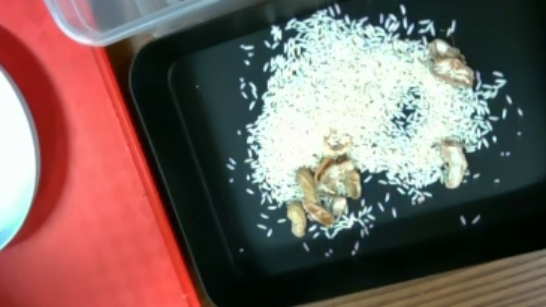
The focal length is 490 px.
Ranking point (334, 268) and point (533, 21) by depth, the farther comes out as point (334, 268).
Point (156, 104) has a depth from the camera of 32.3cm.
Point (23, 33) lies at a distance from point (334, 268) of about 27.1cm.
